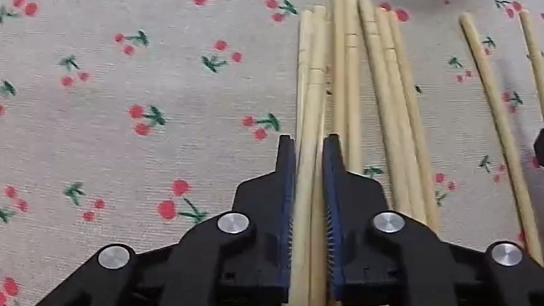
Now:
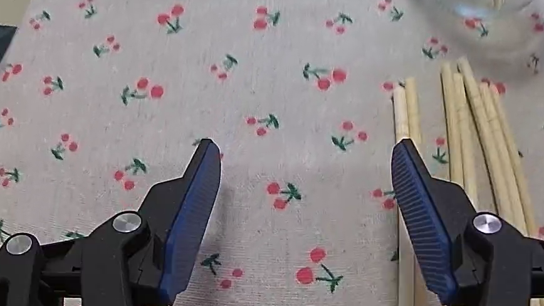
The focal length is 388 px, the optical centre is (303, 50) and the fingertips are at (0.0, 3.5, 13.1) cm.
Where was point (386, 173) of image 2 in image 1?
[260, 101]
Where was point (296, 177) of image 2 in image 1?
[160, 99]
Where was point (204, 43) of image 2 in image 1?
out of view
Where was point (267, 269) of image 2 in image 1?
[128, 201]
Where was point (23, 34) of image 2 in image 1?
out of view
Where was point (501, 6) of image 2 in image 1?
out of view
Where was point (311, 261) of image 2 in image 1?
[173, 193]
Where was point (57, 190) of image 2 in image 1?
out of view
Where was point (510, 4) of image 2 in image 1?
out of view
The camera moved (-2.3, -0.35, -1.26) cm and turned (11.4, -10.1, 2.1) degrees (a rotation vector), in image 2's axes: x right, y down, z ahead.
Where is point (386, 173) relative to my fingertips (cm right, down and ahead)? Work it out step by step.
In image 1: (260, 101)
Lens distortion: too large to triangulate
Depth by eye ≈ 14.4 cm
Right of the camera ≈ 3.3 cm
Down from the camera ≈ 4.8 cm
From the fingertips = (right, down, depth) - fingertips = (3.3, 4.8, 14.4) - (0.0, 3.5, 13.1) = (3.3, 1.3, 1.3) cm
Is that point where the fingertips would close? maybe
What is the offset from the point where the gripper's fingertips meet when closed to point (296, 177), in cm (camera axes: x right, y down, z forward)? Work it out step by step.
In image 1: (160, 99)
Lens distortion: too large to triangulate
Depth by eye ≈ 14.1 cm
Right of the camera ≈ -0.3 cm
Down from the camera ≈ 4.8 cm
From the fingertips = (right, down, depth) - fingertips = (-0.3, 4.8, 14.1) - (0.0, 3.5, 13.1) = (-0.3, 1.3, 1.0) cm
Is that point where the fingertips would close? maybe
